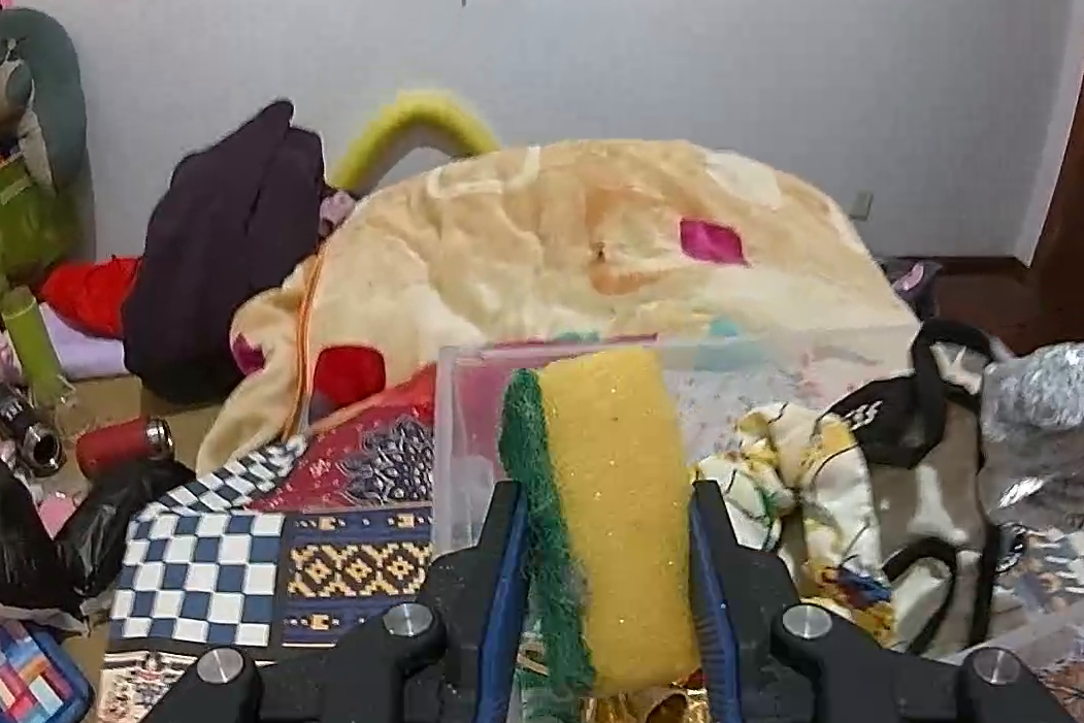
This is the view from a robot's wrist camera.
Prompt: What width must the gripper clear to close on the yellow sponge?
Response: approximately 2.2 centimetres

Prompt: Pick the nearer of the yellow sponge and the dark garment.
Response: the yellow sponge

